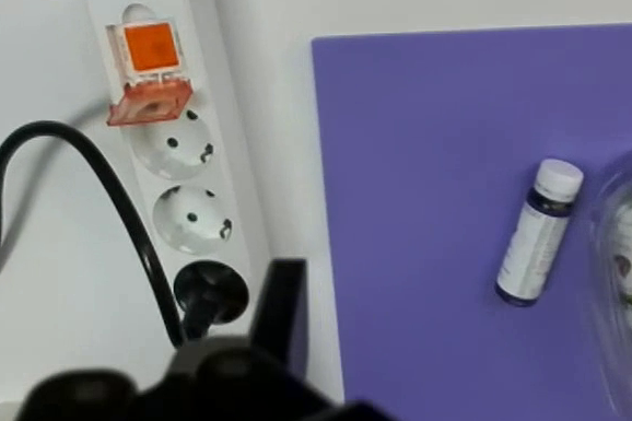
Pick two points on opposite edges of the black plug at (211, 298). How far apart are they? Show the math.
Physical span ≈ 3.5 cm
Opposite edges: (202, 261), (218, 323)
Span in the image = √((218 − 202)² + (323 − 261)²) = 64 px
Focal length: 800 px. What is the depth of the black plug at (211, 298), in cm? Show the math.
Depth = focal length × physical span / span in the image = 800 × 3.5 / 64 = 43.8 cm
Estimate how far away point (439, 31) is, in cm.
39.9
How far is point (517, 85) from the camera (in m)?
0.408
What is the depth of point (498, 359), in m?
0.482
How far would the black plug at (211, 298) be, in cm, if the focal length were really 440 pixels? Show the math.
Depth = focal length × physical span / span in the image = 440 × 3.5 / 64 = 24.1 cm
